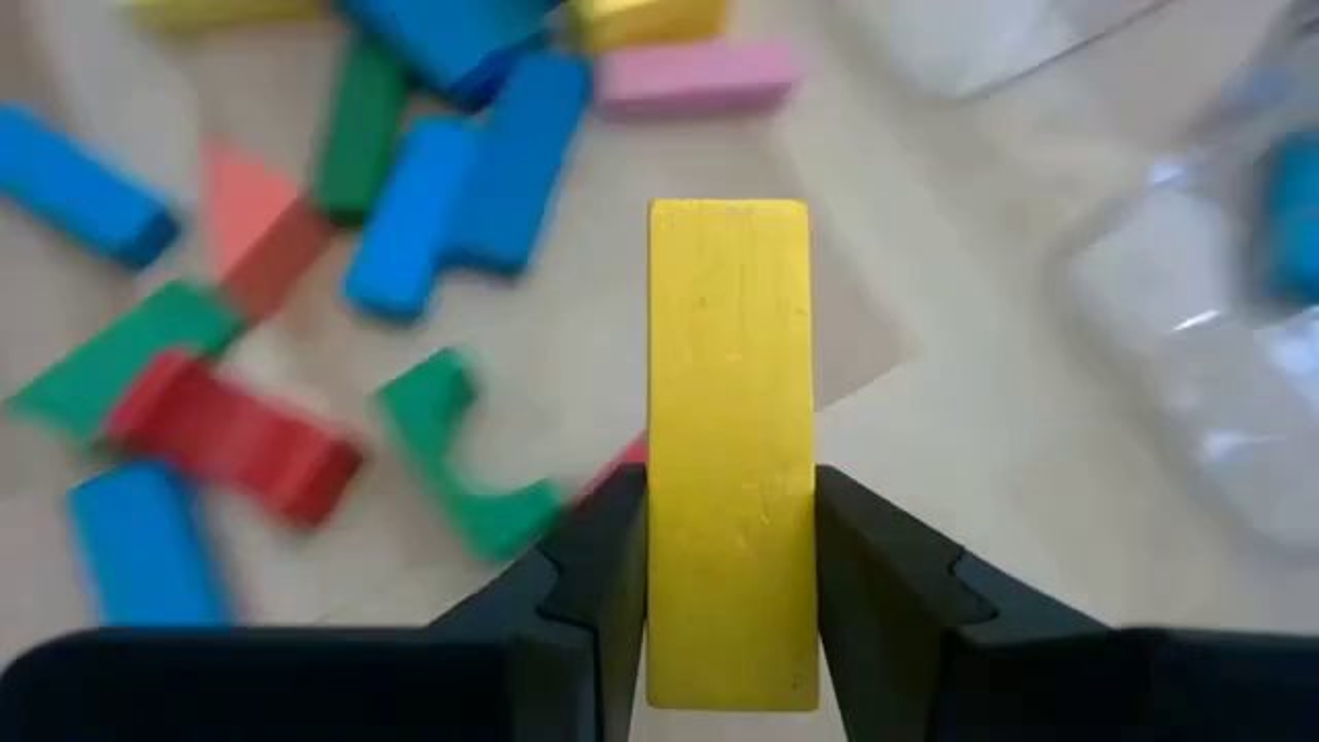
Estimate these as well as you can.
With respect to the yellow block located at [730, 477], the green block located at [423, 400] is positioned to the left in the frame.
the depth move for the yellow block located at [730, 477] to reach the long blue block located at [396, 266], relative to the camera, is farther
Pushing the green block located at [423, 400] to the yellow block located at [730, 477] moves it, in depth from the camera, closer
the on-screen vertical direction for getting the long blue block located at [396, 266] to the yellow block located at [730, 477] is down
